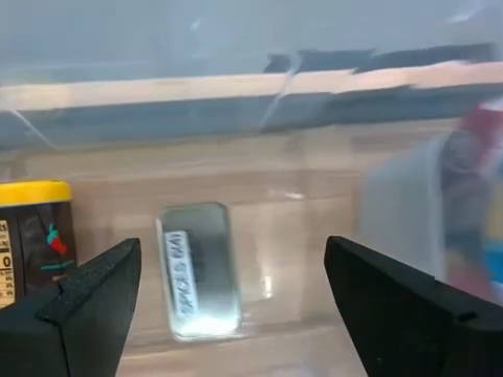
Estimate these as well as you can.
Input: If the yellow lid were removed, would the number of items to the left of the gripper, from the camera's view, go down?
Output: yes
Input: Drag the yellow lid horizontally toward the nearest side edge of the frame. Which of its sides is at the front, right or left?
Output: left
